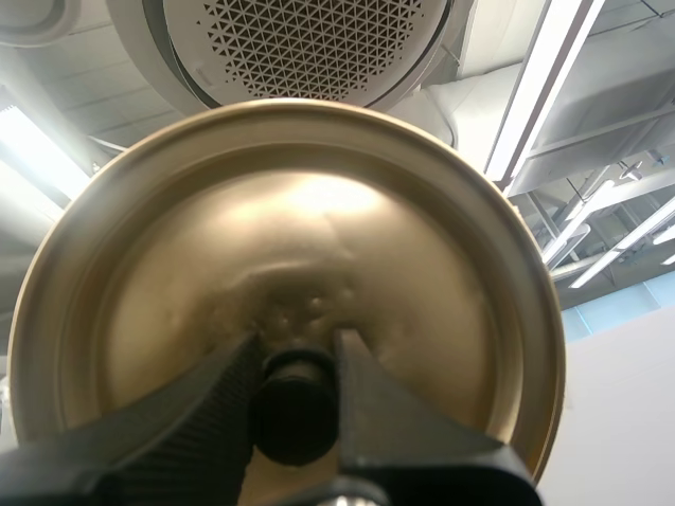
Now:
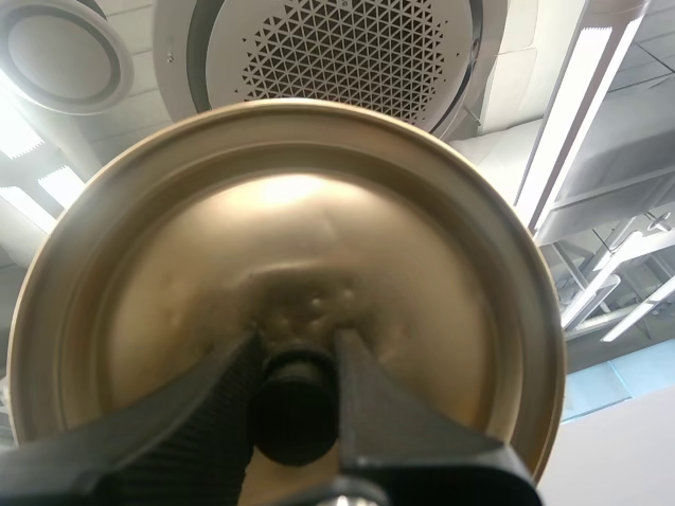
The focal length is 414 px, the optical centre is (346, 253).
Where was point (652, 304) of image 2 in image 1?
[618, 252]
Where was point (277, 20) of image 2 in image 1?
out of view
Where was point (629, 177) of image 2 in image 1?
[605, 125]
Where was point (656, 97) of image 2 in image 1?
[637, 41]
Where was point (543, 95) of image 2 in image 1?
[523, 36]
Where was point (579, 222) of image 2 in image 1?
[554, 171]
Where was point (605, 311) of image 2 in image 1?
[574, 260]
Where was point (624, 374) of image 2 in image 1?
[589, 318]
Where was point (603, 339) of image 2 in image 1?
[571, 286]
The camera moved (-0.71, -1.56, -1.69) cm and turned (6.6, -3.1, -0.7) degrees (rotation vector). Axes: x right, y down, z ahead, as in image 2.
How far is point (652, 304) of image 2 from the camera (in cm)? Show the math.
Match in image 1: (618, 252)
Lens distortion: small
Without the rotation = (618, 252) rotated by (-6.6, 3.1, 0.7) degrees = (653, 304)
Shift in x = 653 - 652 = 1 px, too small to triangulate
Estimated depth: about 481.8 cm
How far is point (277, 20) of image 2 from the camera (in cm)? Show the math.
Match in image 1: out of view, so can't triangulate
Estimated depth: about 90.0 cm
